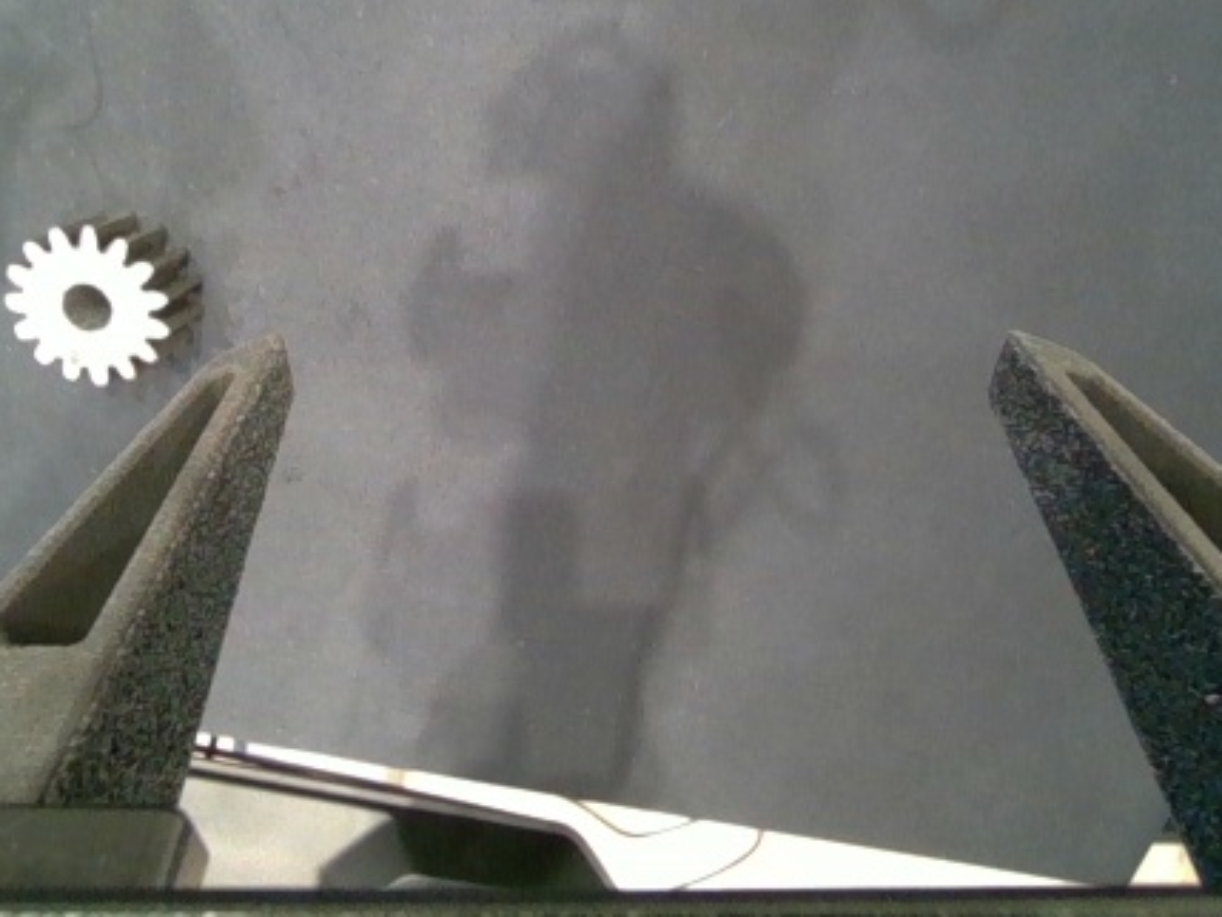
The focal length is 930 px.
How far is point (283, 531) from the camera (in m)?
0.342
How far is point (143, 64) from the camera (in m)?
0.287
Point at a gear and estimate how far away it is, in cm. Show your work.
Pixel: (103, 303)
Opposite edges: (82, 223), (129, 378)
Apparent size = √((129 − 82)² + (378 − 223)²) = 162 px
Physical size ≈ 4.9 cm
Distance = focal length × physical size / apparent size = 930 × 4.9 / 162 = 28.1 cm
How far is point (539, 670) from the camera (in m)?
0.362
